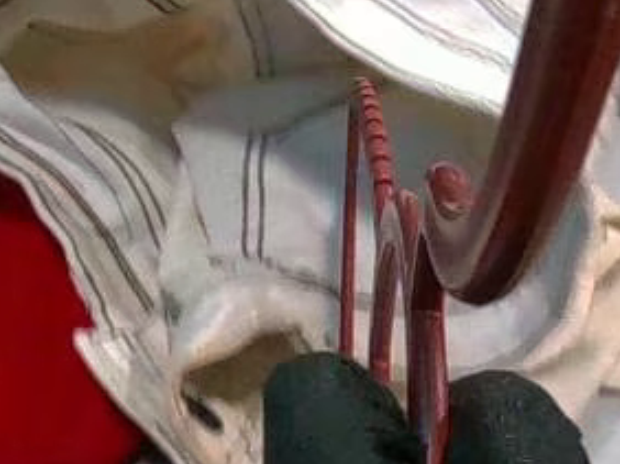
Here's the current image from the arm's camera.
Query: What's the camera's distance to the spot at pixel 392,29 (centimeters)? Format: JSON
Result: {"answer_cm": 29.0}
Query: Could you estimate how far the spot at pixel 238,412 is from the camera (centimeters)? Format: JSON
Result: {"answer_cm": 27.9}
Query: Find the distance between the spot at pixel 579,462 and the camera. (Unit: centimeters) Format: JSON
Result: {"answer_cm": 7.5}
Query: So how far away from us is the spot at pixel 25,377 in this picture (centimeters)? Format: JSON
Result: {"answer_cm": 28.1}
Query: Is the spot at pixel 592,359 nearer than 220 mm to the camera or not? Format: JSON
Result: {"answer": false}
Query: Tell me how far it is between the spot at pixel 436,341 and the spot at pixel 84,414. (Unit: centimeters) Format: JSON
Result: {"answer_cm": 21.0}
